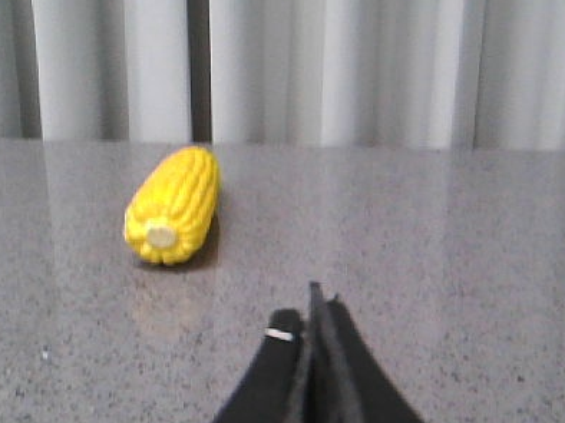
(1) Okay, the point at column 131, row 46 versus the point at column 482, row 390: which one's closer to the camera?
Solution: The point at column 482, row 390.
(2) Nearer to camera: the point at column 169, row 60, or the point at column 52, row 370?
Solution: The point at column 52, row 370.
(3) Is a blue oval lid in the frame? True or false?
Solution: False.
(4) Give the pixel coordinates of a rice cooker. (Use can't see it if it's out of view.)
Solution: can't see it
(5) Tell me how far into the scene the corn sits, measured from the camera. No need to be exact. Write numbers in words. (Use can't see it if it's out of view.)
Solution: Forty-three centimetres.
